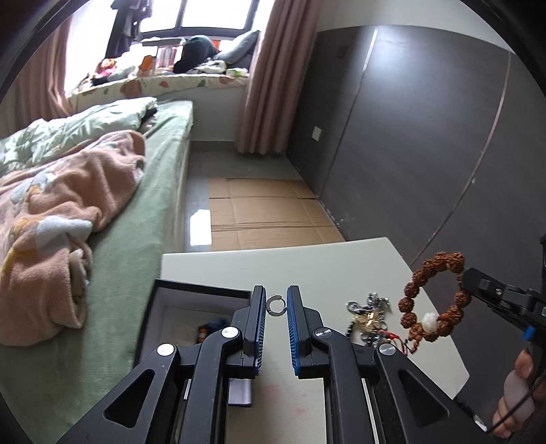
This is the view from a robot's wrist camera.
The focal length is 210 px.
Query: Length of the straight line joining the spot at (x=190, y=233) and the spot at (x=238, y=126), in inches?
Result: They're about 38.7 in apart.
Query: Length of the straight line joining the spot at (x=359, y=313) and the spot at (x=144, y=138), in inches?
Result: They're about 25.7 in apart.
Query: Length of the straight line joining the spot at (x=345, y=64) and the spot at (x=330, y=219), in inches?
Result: They're about 38.2 in apart.
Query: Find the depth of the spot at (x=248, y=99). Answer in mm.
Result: Looks like 1227 mm.
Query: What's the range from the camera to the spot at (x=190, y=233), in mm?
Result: Looks like 913 mm.
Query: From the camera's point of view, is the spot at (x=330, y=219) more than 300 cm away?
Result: No.
